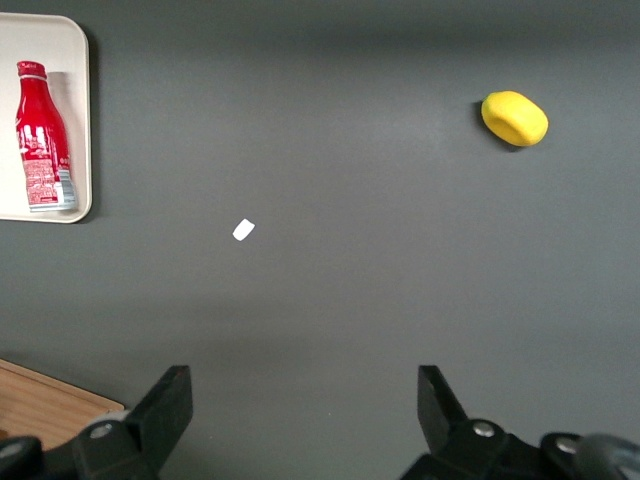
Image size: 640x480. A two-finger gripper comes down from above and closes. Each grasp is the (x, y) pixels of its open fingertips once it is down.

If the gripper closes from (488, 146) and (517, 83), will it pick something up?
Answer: Yes

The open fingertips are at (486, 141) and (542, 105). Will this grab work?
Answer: Yes

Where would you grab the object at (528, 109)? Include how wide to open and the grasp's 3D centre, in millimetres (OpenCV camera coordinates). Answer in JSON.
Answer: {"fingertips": [[493, 89], [528, 149]], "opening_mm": 90, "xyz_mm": [239, -155, 489]}

